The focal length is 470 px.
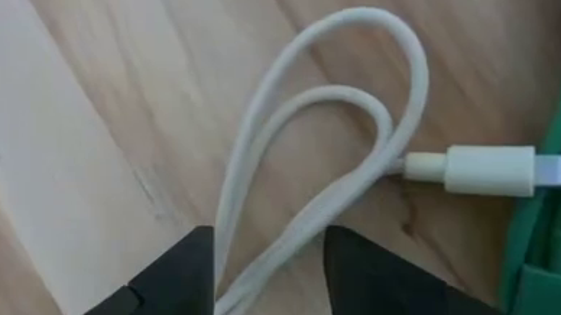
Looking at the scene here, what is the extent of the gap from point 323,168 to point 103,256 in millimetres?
65

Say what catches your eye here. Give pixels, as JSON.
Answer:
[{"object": "white USB cable", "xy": [490, 171]}]

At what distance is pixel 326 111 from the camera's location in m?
0.108

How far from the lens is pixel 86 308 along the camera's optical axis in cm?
12.6

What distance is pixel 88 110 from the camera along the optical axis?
120 millimetres

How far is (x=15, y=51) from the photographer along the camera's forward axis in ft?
0.402

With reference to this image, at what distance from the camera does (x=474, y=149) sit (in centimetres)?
9.9

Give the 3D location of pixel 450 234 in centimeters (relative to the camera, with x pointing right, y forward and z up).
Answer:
(3.7, 10.6, -1.7)

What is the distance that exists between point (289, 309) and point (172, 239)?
1.35 inches

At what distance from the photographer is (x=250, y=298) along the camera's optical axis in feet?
0.374

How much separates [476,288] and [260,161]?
2.17 inches

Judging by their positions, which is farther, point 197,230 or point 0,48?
point 0,48

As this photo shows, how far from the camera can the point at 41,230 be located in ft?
0.416

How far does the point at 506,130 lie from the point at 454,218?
0.021 m

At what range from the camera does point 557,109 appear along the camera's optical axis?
0.098m

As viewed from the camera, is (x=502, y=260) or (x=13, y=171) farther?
(x=13, y=171)

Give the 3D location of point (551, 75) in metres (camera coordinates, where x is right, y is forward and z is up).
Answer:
(0.053, 0.099, 0.016)

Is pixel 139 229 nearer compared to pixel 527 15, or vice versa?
pixel 527 15
